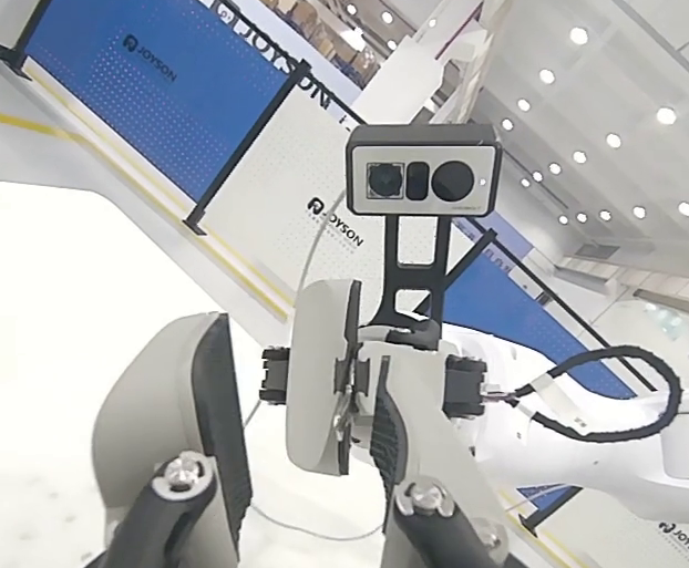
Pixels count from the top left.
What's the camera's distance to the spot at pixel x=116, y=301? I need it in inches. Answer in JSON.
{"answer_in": 21.6}
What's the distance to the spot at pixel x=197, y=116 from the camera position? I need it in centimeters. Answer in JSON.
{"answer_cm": 316.0}
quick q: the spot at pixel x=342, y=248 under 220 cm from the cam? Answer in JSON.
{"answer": false}
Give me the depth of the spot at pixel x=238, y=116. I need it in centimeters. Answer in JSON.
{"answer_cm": 311.3}
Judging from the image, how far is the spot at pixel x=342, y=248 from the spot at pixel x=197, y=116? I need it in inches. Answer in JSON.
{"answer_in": 44.6}
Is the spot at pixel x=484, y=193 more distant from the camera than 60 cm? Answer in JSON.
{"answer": false}
